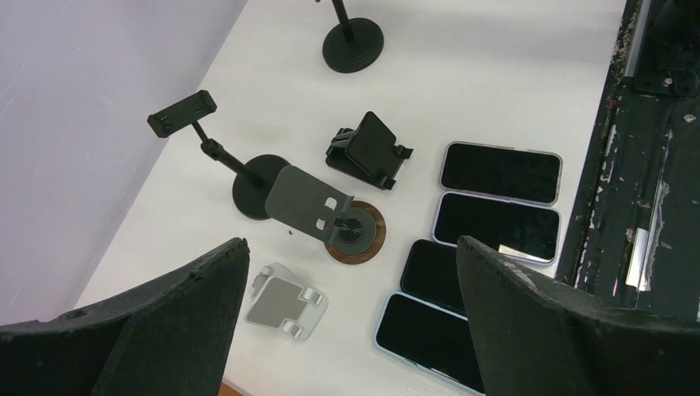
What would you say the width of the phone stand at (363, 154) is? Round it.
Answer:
4 inches.
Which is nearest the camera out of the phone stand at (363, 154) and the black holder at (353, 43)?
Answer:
The phone stand.
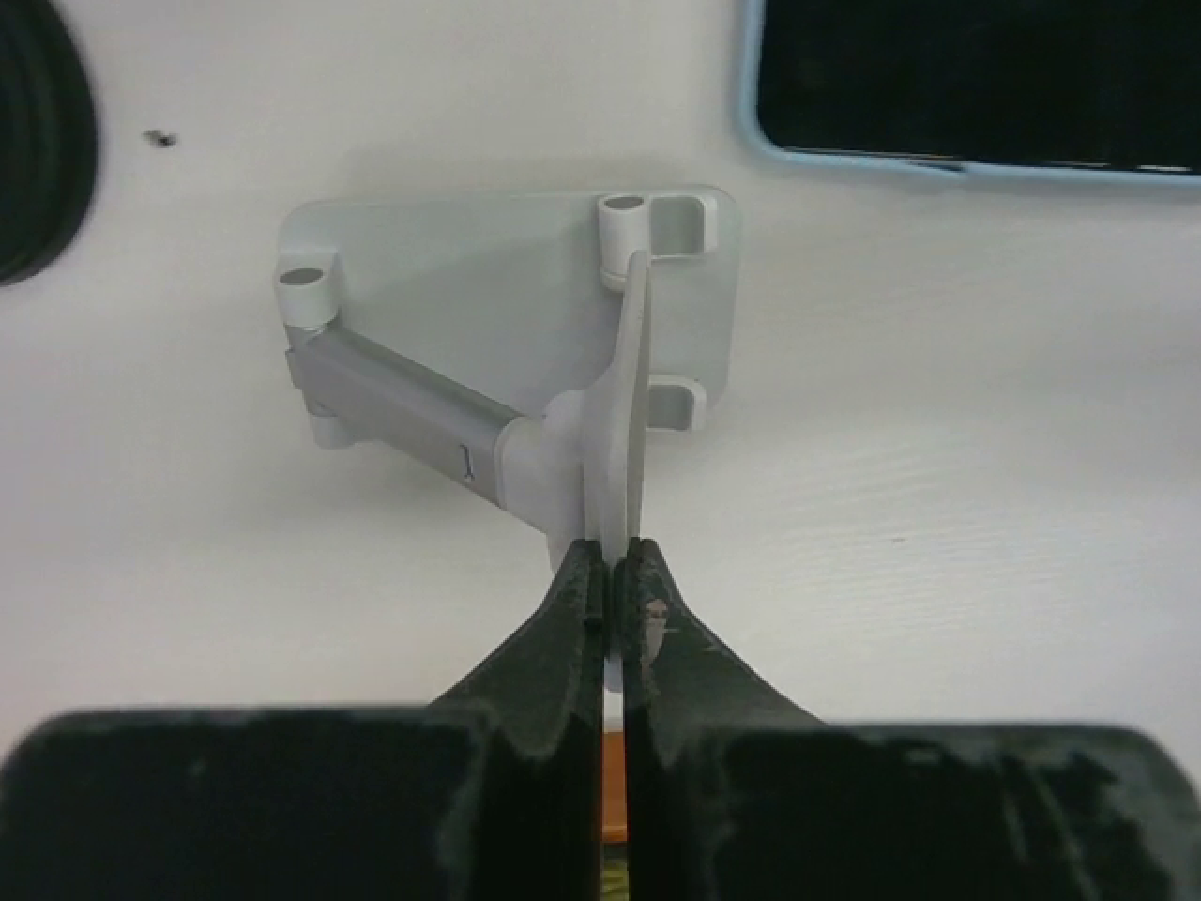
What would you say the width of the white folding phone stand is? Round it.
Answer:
4 inches.
